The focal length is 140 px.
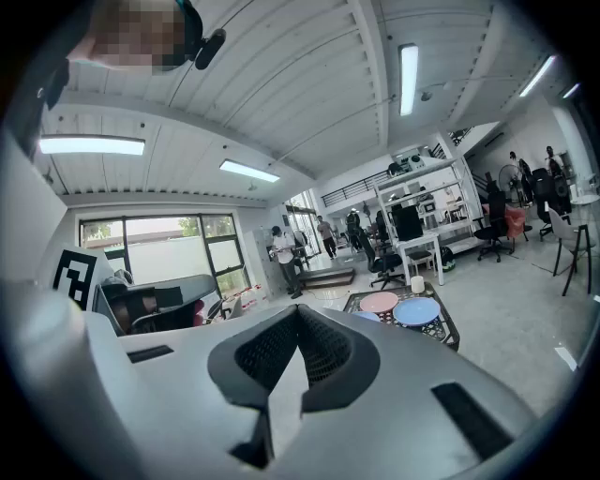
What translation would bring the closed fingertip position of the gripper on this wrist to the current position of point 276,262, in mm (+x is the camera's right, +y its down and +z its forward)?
(-641, 606, 3568)

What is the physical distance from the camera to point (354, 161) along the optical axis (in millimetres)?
3072

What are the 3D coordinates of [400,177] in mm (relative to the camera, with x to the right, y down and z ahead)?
(1870, -1112, 2212)

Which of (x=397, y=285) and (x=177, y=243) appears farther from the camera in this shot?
(x=177, y=243)

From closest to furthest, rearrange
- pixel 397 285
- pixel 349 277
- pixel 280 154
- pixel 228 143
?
1. pixel 228 143
2. pixel 397 285
3. pixel 280 154
4. pixel 349 277

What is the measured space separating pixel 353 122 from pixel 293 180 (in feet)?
6.859

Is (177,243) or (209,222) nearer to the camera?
(177,243)

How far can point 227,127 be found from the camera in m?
1.411

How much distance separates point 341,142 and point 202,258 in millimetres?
3854

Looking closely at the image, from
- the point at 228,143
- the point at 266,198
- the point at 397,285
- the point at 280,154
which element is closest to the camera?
the point at 228,143

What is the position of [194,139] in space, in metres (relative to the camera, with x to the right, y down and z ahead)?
(-1.354, -1.251, 1.340)

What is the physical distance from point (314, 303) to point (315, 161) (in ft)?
9.833

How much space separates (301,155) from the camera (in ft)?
8.516

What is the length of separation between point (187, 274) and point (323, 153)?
3.826m

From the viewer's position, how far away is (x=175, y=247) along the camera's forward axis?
2381mm

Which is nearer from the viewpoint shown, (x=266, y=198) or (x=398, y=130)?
(x=398, y=130)

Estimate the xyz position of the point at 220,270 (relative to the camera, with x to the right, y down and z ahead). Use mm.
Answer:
(-1906, 798, 3081)

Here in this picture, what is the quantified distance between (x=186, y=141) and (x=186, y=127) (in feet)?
1.357

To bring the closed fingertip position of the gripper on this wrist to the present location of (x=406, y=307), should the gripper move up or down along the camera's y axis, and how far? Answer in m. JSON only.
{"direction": "down", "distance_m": 0.342}

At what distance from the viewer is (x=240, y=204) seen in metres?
3.548

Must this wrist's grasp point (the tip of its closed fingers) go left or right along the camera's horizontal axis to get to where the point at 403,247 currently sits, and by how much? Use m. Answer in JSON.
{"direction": "right", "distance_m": 1.441}

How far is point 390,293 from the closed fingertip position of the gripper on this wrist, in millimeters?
992

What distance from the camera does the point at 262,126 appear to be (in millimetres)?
1608

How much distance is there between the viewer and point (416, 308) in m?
0.592

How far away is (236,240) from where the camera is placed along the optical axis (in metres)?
3.598

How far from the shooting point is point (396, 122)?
76.82 inches

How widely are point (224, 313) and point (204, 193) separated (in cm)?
248.0
